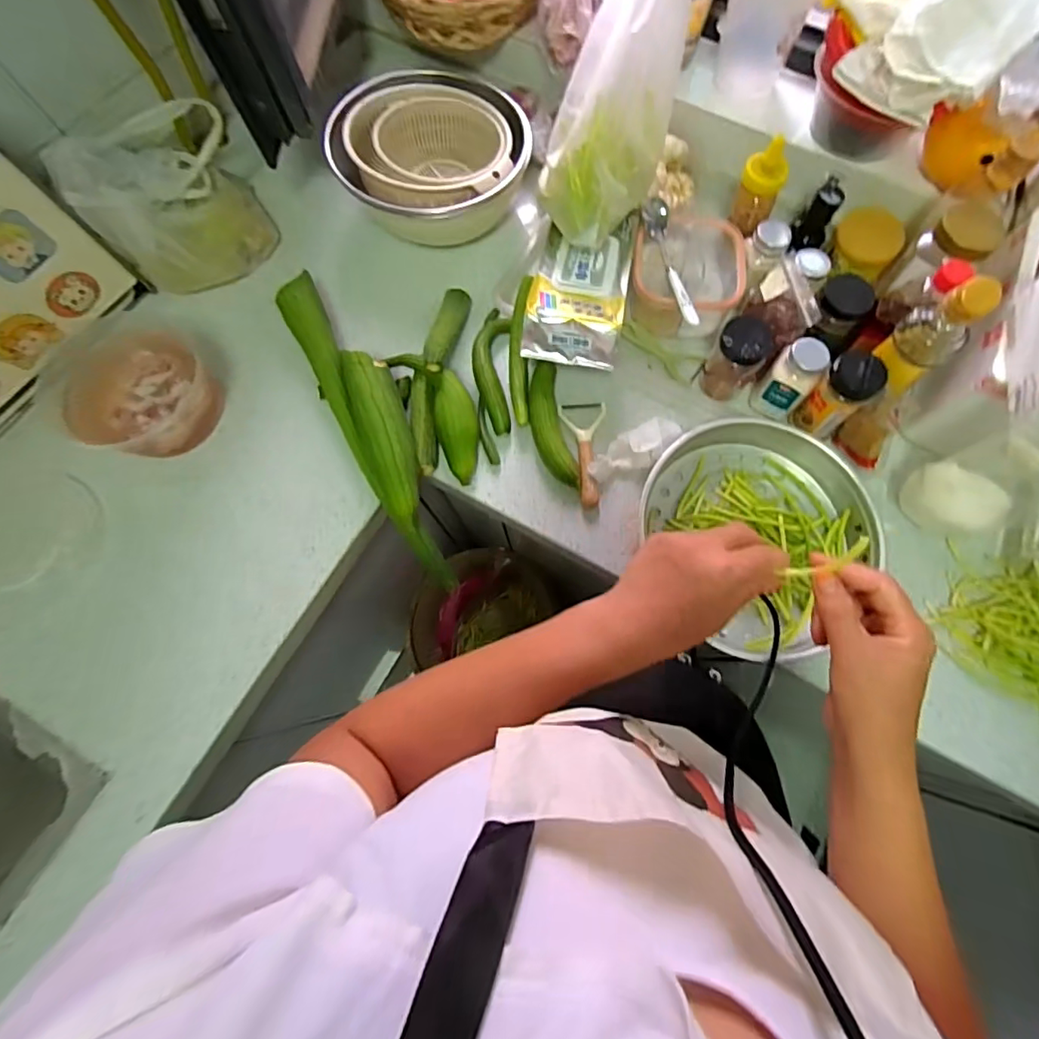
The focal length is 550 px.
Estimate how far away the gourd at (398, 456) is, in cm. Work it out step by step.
Endpoints: (364, 352), (442, 585)
Real size ≈ 27.9 cm
Apparent size = √((442 - 364)² + (585 - 352)²) = 246 px
Depth = focal length × real size / apparent size = 550 × 27.9 / 246 = 62.4 cm
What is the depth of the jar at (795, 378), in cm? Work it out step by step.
Endpoints: (821, 341), (761, 414)
Real size ≈ 11.3 cm
Apparent size = √((821 - 761)² + (414 - 341)²) = 94 px
Depth = focal length × real size / apparent size = 550 × 11.3 / 94 = 66.1 cm
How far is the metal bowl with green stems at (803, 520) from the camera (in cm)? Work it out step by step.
Endpoints: (641, 534), (882, 534)
Real size ≈ 27.3 cm
Apparent size = 882 - 641 = 241 px
Depth = focal length × real size / apparent size = 550 × 27.3 / 241 = 62.3 cm
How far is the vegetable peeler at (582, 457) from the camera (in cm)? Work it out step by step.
Endpoints: (604, 404), (585, 510)
Real size ≈ 13.1 cm
Apparent size = √((604 - 585)² + (510 - 404)²) = 108 px
Depth = focal length × real size / apparent size = 550 × 13.1 / 108 = 66.7 cm
